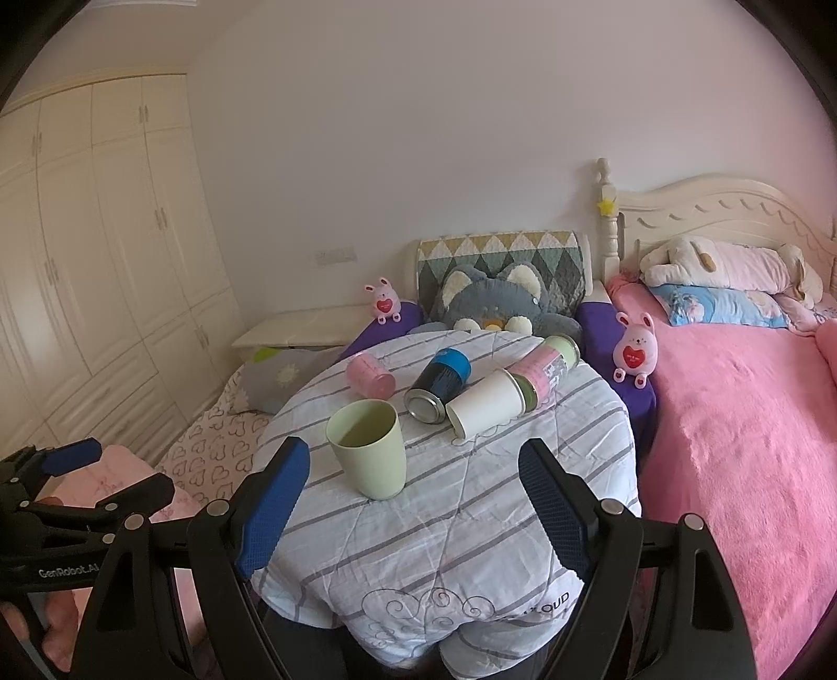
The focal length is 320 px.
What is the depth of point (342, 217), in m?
1.507
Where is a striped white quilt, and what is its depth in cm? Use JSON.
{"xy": [451, 563], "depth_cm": 26.7}
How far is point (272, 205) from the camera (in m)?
1.592
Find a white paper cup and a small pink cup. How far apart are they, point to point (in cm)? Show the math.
White paper cup: at (495, 400), depth ≈ 40.1 cm
Small pink cup: at (367, 376), depth ≈ 51.1 cm
Gap in the image plane ≈ 18.0 cm
Depth gap = 51.1 − 40.1 = 11.0 cm
Total distance = √(gap in the image plane² + depth gap²) = √(18.0² + 11.0²) = 21.1 cm
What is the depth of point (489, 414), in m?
0.401
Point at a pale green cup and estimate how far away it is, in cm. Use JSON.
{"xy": [373, 461], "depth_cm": 31.4}
